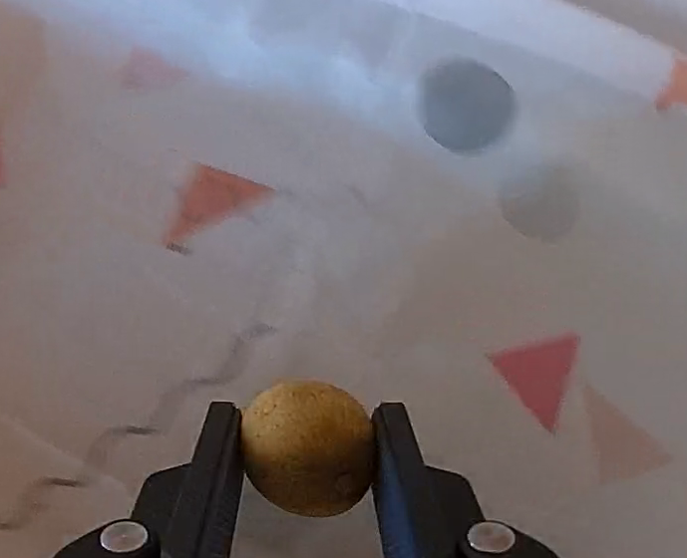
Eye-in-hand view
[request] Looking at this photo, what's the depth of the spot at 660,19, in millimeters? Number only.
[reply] 204
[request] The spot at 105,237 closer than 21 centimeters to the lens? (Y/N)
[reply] Y
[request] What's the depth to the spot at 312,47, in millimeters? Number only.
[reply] 187
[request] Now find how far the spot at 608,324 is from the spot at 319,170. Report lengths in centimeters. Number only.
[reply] 9.5
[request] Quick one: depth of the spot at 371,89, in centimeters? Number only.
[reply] 18.6
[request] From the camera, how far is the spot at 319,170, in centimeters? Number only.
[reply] 17.8
